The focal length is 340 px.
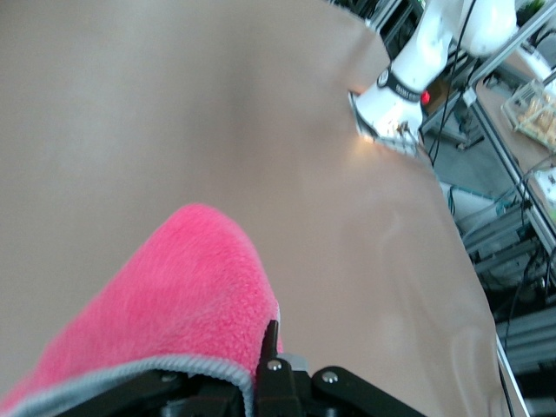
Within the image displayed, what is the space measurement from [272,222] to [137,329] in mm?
445

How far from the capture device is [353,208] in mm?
742

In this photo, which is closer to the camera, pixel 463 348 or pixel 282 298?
pixel 282 298

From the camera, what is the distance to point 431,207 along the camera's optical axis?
35.02 inches

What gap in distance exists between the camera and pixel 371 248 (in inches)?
27.41

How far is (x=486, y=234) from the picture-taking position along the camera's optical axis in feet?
5.362

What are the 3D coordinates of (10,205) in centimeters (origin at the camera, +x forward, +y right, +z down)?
(43.3, -35.0, -0.9)

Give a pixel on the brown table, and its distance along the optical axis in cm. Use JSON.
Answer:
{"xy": [173, 114], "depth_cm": 64.7}

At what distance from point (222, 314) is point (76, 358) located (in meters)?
0.097

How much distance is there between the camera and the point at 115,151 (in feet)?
1.790

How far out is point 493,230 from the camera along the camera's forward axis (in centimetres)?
160.6

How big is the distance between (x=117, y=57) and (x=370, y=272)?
655 millimetres

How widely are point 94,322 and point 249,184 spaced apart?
462mm

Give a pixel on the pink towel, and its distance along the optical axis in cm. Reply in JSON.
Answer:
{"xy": [164, 307], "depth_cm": 18.2}

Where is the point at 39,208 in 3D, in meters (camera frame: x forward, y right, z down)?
(0.447, -0.323, -0.006)

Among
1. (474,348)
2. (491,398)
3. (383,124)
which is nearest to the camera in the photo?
(491,398)

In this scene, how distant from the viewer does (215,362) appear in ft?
0.370

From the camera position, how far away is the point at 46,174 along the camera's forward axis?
0.475 metres

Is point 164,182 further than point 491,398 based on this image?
No
